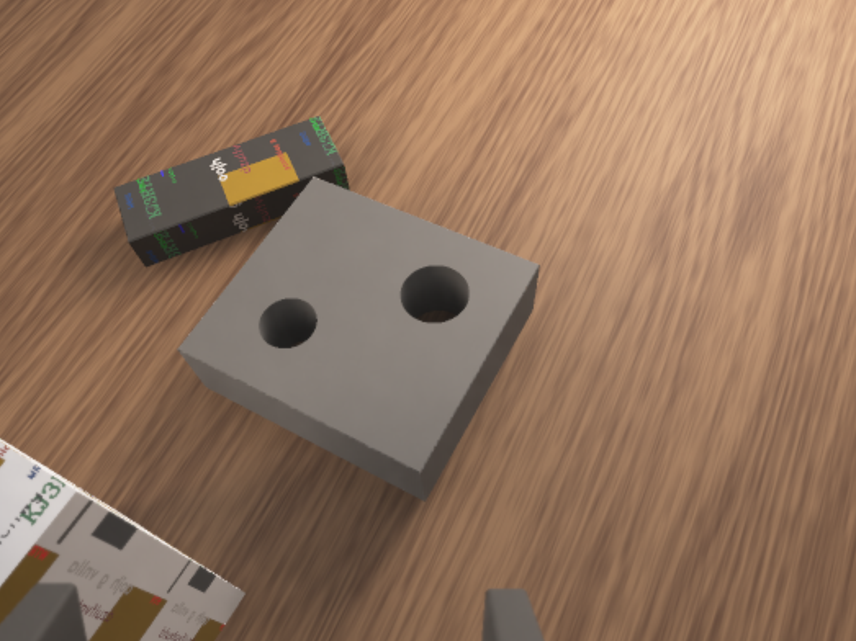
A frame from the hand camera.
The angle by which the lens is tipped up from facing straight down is 32 degrees.
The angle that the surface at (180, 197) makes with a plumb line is 90 degrees.
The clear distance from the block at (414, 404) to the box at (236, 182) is 17 mm.
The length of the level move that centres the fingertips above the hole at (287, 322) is 158 mm.
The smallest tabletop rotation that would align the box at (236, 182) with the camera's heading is 71 degrees.
